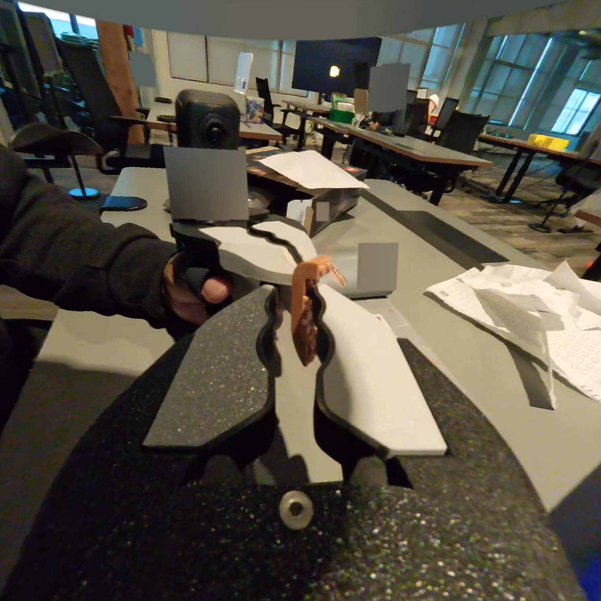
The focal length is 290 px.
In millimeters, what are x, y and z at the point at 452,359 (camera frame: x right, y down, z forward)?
(160, 63, 310)

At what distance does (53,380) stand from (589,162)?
4517 mm

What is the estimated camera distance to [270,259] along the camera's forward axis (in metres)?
0.157

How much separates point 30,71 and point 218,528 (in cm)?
194.8

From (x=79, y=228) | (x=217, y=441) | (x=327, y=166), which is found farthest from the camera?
(x=327, y=166)

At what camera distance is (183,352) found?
0.281 feet

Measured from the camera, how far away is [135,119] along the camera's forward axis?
1.667 meters

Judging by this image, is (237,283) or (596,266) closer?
(237,283)

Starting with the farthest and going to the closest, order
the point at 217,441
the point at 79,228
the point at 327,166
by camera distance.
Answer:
1. the point at 327,166
2. the point at 79,228
3. the point at 217,441

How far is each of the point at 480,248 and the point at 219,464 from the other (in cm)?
65.6

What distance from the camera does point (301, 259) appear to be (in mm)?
158

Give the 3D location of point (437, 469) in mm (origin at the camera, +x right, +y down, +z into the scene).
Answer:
(28, 35, 59)

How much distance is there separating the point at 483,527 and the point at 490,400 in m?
0.269

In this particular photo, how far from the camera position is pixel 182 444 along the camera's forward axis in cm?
6.2

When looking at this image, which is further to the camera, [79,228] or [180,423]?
[79,228]

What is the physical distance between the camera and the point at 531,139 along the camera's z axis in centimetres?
391.4

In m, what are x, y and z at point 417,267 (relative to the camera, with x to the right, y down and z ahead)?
(0.187, -0.052, 0.476)

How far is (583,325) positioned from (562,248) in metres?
3.720

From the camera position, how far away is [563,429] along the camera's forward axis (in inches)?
10.15

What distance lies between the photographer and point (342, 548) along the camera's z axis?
0.044m

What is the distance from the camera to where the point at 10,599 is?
0.040m

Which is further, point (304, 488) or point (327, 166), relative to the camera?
point (327, 166)
